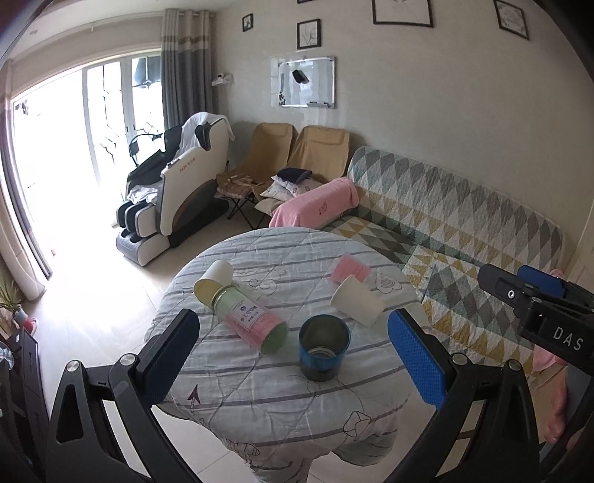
**Question:** what is distance of point (196, 396) to the camera
Tell me briefly.
**Answer:** In this image, the depth of point (196, 396) is roughly 11.1 inches.

**Question:** Tell me how far into the scene point (456, 218) sits, measured from the camera. Tell me briefly.
**Answer:** The distance between the lens and point (456, 218) is 42.4 inches.

**Question:** Need to know the nearer one: point (356, 306) or point (433, 174). Tell me briefly.
**Answer:** Out of point (356, 306) and point (433, 174), closest to the camera is point (356, 306).

**Question:** Point (311, 223) — depth? Tell me briefly.
**Answer:** From the lens, point (311, 223) is about 48.1 inches away.

**Question:** What is the depth value of point (118, 109)? Tell me briefly.
**Answer:** The camera is separated from point (118, 109) by 66.9 inches.

**Question:** What's the camera's distance to point (135, 103)? Tell me briefly.
**Answer:** Point (135, 103) has a depth from the camera of 72.8 inches.

